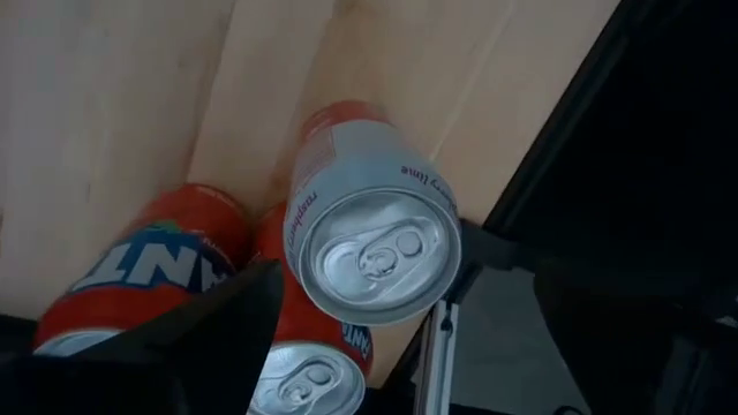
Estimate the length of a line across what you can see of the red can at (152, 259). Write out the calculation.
True size ≈ 10.8 cm
Opposite edges: (39, 322), (242, 210)
Size in pixels = √((242 − 39)² + (322 − 210)²) = 232 px
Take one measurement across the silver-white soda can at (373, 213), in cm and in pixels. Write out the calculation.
True size ≈ 5.7 cm
Opposite edges: (287, 213), (456, 213)
Size in pixels = 456 − 287 = 169 px
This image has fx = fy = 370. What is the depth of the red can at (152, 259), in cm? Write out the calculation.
Distance from the camera = focal length × true size / size in pixels = 370 × 10.8 / 232 = 17.2 cm
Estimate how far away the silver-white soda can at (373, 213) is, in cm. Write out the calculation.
Distance from the camera = focal length × true size / size in pixels = 370 × 5.7 / 169 = 12.5 cm
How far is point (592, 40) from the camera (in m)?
0.225
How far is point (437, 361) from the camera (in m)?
0.285
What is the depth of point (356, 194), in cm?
11.6
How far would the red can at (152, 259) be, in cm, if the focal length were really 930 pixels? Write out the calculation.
Distance from the camera = focal length × true size / size in pixels = 930 × 10.8 / 232 = 43.3 cm
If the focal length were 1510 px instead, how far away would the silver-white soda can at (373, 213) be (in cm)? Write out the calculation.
Distance from the camera = focal length × true size / size in pixels = 1510 × 5.7 / 169 = 50.9 cm
